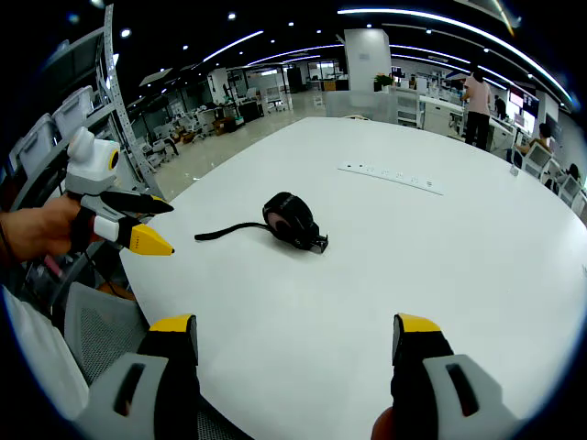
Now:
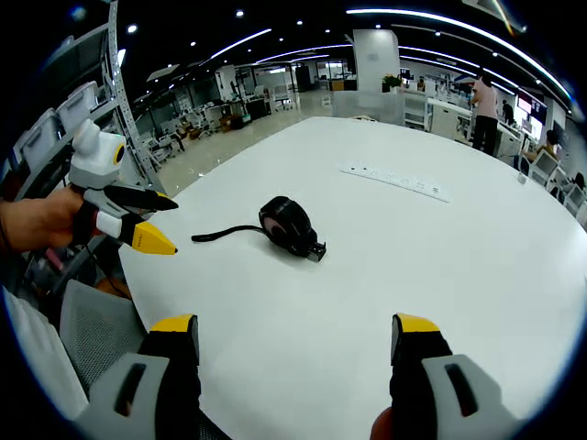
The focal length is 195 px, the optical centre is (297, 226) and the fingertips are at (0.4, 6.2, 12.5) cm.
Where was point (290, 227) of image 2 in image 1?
[294, 221]
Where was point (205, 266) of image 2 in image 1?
[207, 265]
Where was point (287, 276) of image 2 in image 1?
[289, 272]
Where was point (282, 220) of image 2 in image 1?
[286, 214]
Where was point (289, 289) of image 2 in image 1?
[291, 285]
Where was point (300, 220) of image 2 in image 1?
[303, 214]
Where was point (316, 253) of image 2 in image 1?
[319, 245]
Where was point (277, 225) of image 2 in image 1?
[281, 220]
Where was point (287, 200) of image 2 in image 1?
[290, 195]
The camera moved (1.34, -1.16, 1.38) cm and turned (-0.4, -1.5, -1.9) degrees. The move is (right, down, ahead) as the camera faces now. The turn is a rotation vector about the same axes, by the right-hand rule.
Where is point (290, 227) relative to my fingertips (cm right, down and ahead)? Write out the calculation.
Same point in image 1: (294, 221)
Lens distortion: small
With the camera's turn undone = (294, 221) rotated by (0.4, 1.5, 1.9) degrees = (299, 220)
Disparity in x = 299 − 290 = 9 px, too small to triangulate
Estimated depth ≈ 28.0 cm
Right of the camera ≈ -1.0 cm
Down from the camera ≈ 0.3 cm
Offset = (right, down, depth) − fingertips = (-1.0, 0.3, 28.0) − (0.4, 6.2, 12.5) = (-1.4, -5.9, 15.5) cm
Between the fingers? no
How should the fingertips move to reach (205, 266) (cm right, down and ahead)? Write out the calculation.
Same point in image 1: (207, 265)
Lens distortion: small
With the camera's turn undone = (207, 265) rotated by (0.4, 1.5, 1.9) degrees = (212, 260)
Disparity in x = 212 − 205 = 7 px, too small to triangulate
Estimated depth ≈ 32.9 cm
Right of the camera ≈ -17.0 cm
Down from the camera ≈ 7.5 cm
Offset = (right, down, depth) − fingertips = (-17.0, 7.5, 32.9) − (0.4, 6.2, 12.5) = (-17.4, 1.3, 20.4) cm
Between the fingers? no
